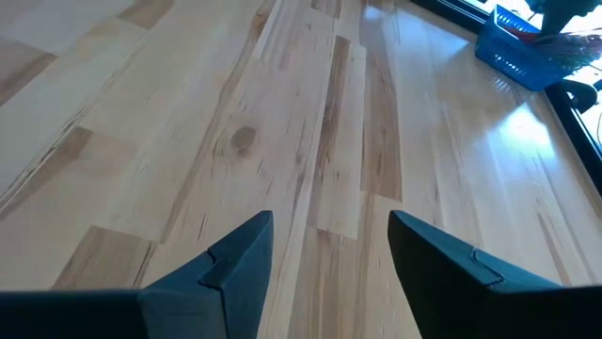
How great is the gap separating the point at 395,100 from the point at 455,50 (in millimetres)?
236

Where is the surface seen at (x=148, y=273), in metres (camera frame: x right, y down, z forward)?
(-0.094, 0.061, 0.178)

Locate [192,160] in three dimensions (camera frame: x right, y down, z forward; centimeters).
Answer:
(-8.7, -0.8, 22.9)

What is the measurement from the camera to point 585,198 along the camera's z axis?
1.317ft

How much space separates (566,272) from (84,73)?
0.481m

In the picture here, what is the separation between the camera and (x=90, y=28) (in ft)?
0.865

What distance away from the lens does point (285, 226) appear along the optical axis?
0.227 meters

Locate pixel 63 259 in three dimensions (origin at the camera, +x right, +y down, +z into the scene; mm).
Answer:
(-136, 49, 168)

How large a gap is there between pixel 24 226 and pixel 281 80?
233mm

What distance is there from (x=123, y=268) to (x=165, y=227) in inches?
1.28

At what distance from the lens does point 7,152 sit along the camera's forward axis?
18.7cm

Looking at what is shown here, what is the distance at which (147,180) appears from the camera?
0.209 metres

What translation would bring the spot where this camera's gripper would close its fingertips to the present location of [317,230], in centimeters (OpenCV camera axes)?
(-0.3, 2.7, 12.6)

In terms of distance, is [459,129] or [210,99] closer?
[210,99]

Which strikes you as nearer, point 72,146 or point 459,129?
point 72,146

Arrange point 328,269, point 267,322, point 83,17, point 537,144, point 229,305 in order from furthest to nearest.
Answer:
point 537,144 → point 83,17 → point 328,269 → point 267,322 → point 229,305

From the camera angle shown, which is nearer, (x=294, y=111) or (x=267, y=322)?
(x=267, y=322)

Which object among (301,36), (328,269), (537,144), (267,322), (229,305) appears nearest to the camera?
(229,305)

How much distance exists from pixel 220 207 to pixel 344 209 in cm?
10.0

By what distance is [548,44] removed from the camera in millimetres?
480

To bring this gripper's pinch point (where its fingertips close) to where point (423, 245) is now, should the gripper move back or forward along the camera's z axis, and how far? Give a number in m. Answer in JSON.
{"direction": "back", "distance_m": 0.028}

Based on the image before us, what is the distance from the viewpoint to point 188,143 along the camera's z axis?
0.236 m

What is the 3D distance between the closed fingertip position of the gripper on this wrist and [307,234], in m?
0.124

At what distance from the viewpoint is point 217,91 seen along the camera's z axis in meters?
0.276

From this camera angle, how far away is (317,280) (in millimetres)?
213

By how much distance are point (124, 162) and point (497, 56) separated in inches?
22.88

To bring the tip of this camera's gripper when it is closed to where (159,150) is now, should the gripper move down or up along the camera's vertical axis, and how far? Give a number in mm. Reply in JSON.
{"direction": "up", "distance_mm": 34}
